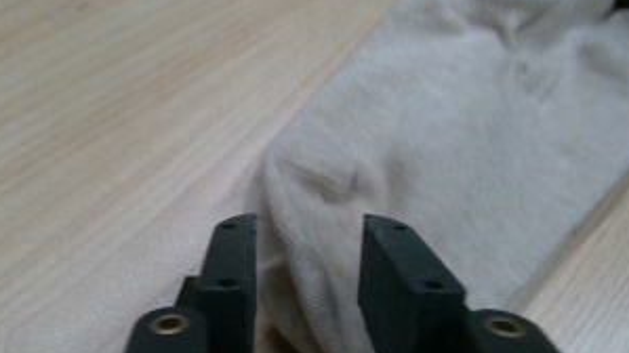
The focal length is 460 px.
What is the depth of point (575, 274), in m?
0.124
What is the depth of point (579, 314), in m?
0.120
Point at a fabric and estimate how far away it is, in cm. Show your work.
Location: (480, 122)
Edge pixels: (340, 69), (558, 247)
Span in the image = √((558 - 340)² + (247 - 69)²) = 281 px
True span ≈ 8.1 cm
Depth = focal length × true span / span in the image = 460 × 8.1 / 281 = 13.3 cm
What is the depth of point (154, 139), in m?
0.146
